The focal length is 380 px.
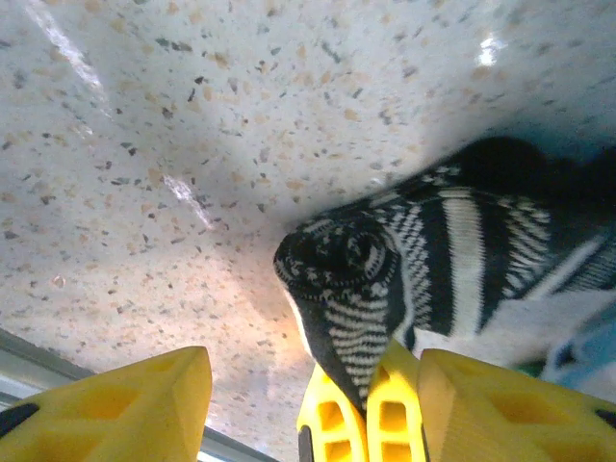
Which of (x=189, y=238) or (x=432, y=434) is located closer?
(x=432, y=434)

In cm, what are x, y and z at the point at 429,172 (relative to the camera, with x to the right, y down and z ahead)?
(3.9, -1.8, 11.9)

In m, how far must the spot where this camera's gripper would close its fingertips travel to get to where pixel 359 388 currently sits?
0.05

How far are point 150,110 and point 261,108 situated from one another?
1.02 inches

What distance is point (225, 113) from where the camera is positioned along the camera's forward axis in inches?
3.61

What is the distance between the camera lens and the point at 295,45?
8.4cm

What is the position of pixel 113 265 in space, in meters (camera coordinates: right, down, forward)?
(-0.062, 0.011, 0.119)

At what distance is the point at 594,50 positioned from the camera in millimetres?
101

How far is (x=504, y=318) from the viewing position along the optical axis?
206 mm

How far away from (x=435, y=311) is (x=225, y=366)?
100 millimetres

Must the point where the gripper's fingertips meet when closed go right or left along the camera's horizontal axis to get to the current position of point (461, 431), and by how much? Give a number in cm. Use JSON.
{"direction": "right", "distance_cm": 2.7}

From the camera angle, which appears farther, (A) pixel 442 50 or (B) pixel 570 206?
(B) pixel 570 206

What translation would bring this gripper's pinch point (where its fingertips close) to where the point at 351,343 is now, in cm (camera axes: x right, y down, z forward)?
(1.3, 0.2, 2.6)

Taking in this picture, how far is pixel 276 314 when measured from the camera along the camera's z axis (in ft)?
0.52

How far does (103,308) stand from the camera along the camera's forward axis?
132 millimetres

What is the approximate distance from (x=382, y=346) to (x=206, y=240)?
0.232 feet

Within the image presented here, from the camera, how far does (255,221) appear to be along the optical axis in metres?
0.12

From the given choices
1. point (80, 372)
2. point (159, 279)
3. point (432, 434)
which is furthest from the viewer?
point (80, 372)

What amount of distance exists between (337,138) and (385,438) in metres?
0.10

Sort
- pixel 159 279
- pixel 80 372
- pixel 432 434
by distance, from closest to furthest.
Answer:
pixel 432 434
pixel 159 279
pixel 80 372

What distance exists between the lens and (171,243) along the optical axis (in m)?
0.12

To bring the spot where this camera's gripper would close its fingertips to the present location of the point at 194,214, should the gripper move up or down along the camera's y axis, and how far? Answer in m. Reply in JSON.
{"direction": "up", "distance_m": 0.039}

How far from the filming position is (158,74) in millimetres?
82

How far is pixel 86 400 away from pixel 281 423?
0.21m

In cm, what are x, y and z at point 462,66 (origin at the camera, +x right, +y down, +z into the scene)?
(4.0, -4.2, 9.6)

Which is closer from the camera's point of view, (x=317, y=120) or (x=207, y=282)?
(x=317, y=120)
